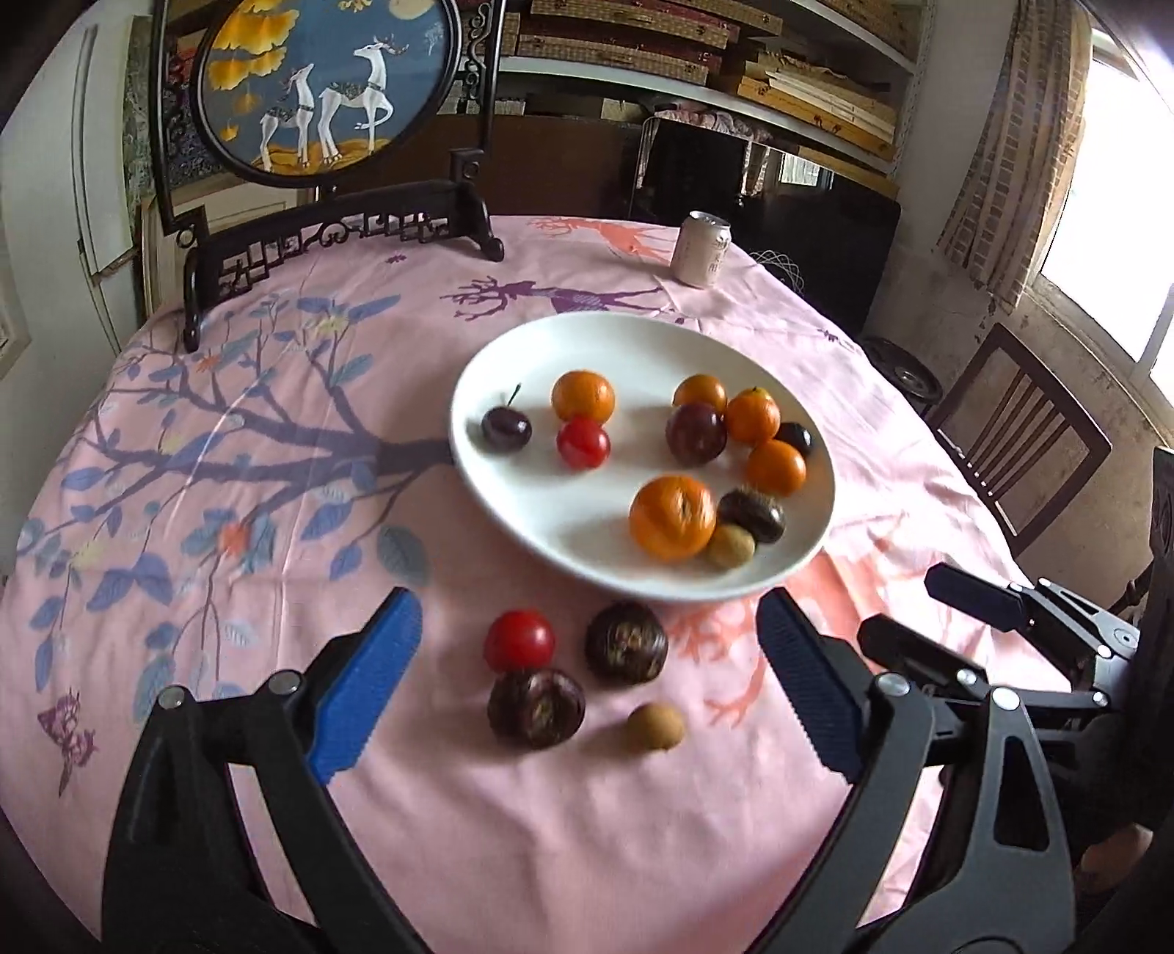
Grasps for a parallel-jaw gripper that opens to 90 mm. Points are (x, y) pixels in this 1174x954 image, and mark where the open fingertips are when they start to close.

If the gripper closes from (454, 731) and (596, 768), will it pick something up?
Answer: No

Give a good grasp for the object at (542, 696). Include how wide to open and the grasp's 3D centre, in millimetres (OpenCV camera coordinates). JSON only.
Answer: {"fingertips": [[468, 693], [605, 731]], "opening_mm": 61, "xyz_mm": [-22, 107, 172]}

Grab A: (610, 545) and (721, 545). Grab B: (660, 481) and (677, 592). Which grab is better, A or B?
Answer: B

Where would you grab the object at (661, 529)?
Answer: [[611, 505], [720, 558]]

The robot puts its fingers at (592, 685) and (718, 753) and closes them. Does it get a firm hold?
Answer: No

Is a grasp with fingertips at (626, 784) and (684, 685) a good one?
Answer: Yes

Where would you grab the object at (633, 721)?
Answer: [[627, 775], [671, 688]]

